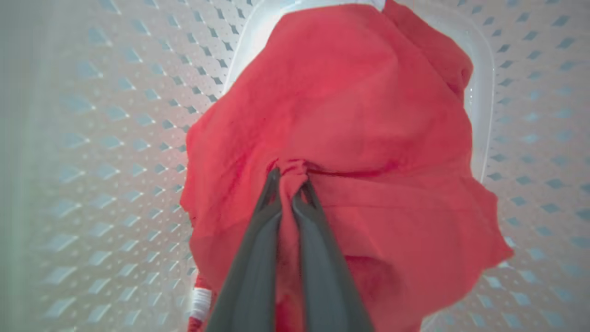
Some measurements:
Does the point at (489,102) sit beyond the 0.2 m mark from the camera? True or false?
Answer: False
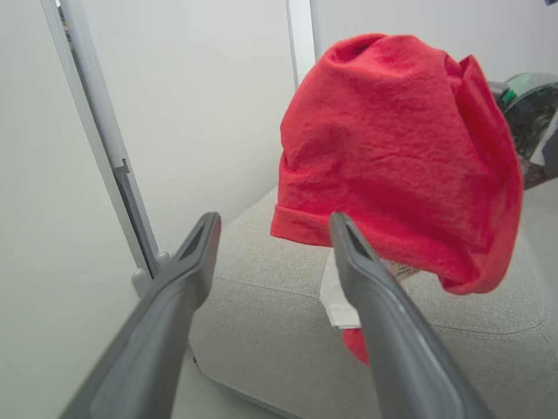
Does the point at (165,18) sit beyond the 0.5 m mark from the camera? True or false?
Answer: True
